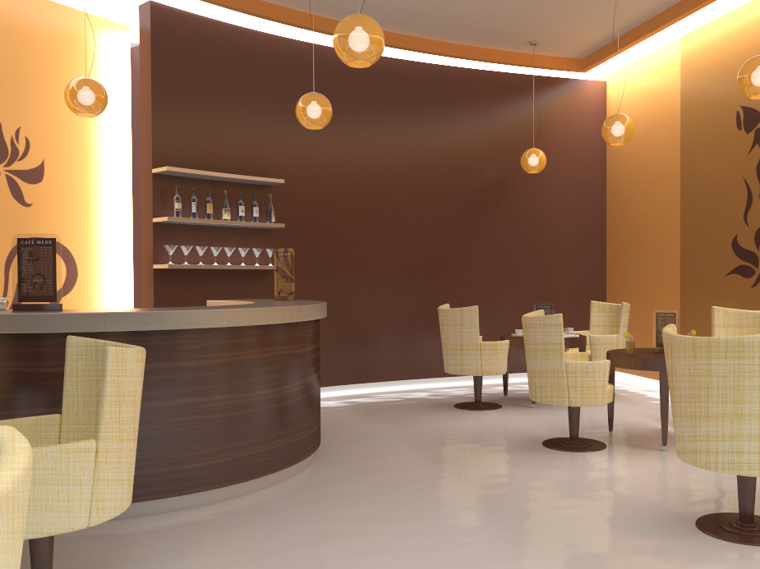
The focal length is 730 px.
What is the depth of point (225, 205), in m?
6.999
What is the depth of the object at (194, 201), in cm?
678.5
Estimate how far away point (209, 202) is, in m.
6.865
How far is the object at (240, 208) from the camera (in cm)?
714.8
